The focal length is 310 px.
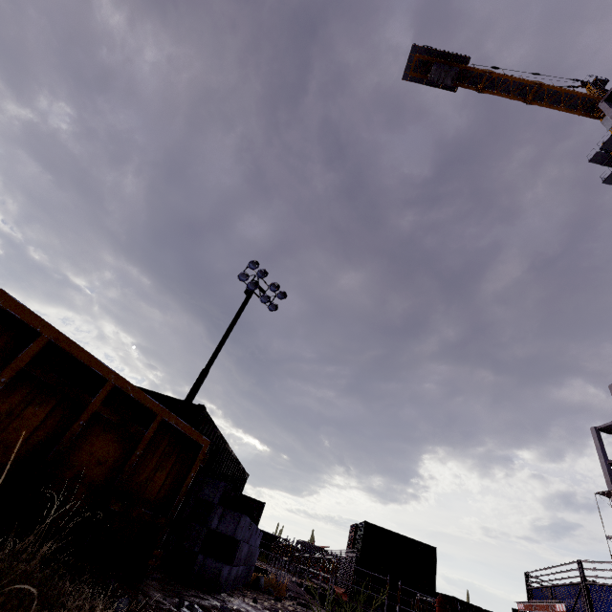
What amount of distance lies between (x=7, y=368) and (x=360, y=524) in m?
31.5

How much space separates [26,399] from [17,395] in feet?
0.25

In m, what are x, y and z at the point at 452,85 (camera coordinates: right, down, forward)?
(17.21, -25.84, 35.88)

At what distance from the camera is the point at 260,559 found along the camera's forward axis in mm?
31984

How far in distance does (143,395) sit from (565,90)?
4902 cm

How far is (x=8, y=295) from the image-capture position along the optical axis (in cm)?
261

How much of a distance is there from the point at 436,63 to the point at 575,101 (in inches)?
630

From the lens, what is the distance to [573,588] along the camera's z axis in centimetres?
729

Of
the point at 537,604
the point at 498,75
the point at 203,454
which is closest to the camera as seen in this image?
the point at 203,454

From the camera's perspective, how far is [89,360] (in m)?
3.14

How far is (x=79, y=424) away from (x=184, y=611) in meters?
2.83

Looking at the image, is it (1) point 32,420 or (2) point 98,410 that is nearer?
(1) point 32,420

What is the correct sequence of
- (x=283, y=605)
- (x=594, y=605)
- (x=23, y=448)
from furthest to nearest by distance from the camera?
(x=594, y=605)
(x=283, y=605)
(x=23, y=448)

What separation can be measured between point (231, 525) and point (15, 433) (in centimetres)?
449

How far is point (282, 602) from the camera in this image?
6105 mm

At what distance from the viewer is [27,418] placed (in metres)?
2.74

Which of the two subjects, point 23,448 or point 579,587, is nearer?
point 23,448

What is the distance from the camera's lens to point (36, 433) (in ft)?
9.16

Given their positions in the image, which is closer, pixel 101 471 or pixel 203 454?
pixel 101 471

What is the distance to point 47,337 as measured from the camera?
284cm

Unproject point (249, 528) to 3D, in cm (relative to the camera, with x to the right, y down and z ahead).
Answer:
(-119, 465, 639)

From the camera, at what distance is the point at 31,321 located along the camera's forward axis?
274cm

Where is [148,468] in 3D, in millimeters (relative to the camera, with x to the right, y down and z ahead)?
(-1915, 1973, 3725)
